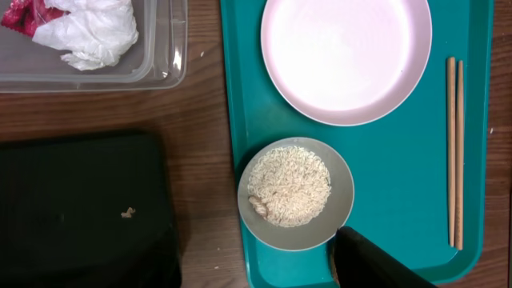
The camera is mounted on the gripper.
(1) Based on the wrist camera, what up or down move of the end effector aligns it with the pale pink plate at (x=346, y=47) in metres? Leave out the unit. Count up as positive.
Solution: 0.042
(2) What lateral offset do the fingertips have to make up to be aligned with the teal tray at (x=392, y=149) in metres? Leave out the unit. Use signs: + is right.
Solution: 0.165
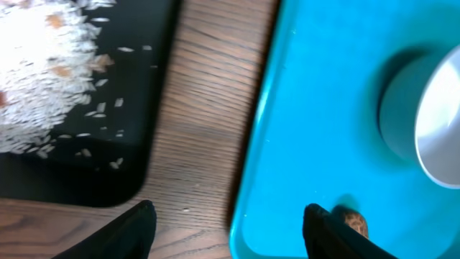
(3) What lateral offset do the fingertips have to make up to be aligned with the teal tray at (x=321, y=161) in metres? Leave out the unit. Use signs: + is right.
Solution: 0.083
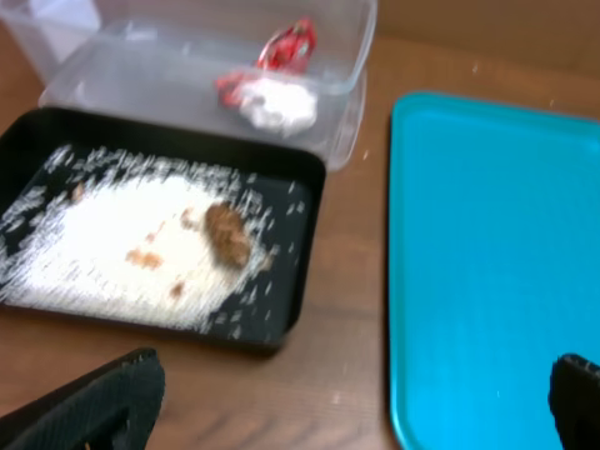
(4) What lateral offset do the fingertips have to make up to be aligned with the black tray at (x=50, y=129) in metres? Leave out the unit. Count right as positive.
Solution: -0.279
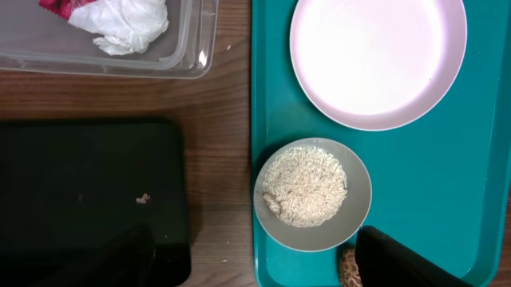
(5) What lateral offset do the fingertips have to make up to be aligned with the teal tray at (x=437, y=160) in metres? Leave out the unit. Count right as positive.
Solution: 0.218
